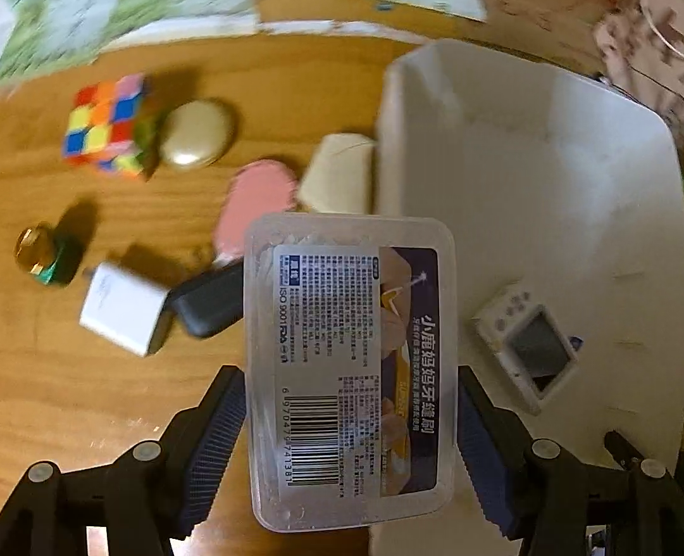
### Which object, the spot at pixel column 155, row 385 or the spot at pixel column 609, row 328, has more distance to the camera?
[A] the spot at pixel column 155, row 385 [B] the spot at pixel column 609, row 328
[B]

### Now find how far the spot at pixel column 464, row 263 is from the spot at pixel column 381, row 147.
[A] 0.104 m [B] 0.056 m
[A]

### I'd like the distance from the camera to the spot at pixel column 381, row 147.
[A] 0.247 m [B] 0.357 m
[A]

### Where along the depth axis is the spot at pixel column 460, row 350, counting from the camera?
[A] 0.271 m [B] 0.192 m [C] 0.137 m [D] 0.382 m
[A]

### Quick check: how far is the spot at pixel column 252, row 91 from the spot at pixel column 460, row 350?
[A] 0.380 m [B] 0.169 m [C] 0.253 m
[C]

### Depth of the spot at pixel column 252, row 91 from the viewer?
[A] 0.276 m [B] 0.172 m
[A]

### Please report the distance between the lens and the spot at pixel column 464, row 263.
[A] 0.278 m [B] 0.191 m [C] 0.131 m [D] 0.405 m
[A]

